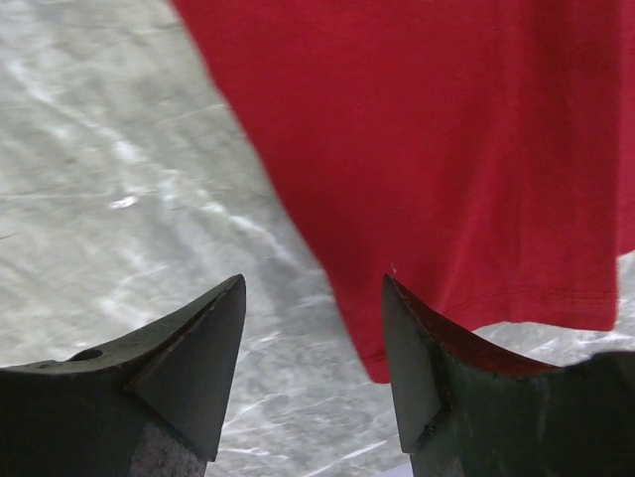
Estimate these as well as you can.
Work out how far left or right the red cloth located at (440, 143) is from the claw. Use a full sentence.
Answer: The arm's lateral step to align the jaws with the red cloth located at (440, 143) is 4.6 cm right.
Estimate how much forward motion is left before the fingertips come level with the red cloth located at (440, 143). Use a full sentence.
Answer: The gripper's remaining advance to be level with the red cloth located at (440, 143) is 3.2 cm.
